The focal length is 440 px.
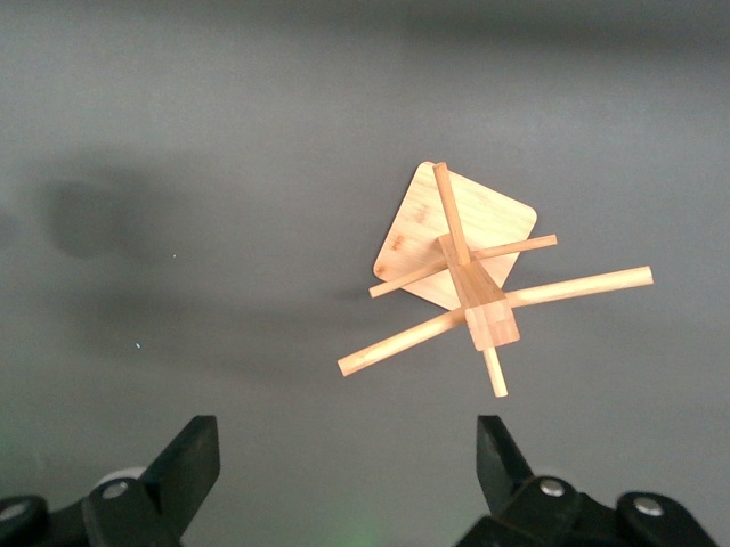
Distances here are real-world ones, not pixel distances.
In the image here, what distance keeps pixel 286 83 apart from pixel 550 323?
0.459 meters

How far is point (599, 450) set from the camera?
0.602 meters

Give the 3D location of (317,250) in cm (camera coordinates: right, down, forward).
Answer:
(-6.7, -3.4, 59.2)

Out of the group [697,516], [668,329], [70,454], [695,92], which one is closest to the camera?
[695,92]

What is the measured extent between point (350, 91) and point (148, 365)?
19.03 inches

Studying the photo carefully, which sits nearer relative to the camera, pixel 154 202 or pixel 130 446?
pixel 154 202

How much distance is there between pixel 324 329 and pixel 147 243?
10.87 inches

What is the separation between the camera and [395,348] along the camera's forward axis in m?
0.260

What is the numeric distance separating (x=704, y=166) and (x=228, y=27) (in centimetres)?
60.7

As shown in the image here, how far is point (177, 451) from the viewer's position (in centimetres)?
12.4

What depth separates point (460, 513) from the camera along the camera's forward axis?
2.104 feet

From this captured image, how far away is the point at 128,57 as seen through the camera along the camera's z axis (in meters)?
0.571

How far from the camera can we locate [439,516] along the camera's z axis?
646mm

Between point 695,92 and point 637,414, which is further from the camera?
point 637,414

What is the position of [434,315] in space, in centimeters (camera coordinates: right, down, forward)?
(8.8, 5.3, 59.0)

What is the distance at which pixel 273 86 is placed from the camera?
21.99 inches

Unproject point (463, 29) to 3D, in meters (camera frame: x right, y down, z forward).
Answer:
(0.114, -0.295, 0.524)

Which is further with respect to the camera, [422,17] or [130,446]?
[130,446]

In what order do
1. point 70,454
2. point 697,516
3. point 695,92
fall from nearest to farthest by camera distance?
point 695,92 < point 697,516 < point 70,454

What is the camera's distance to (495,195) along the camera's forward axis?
0.541m

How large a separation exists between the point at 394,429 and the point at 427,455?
6.1 cm

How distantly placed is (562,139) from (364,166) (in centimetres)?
24.5

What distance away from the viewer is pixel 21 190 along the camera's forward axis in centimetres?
62.0
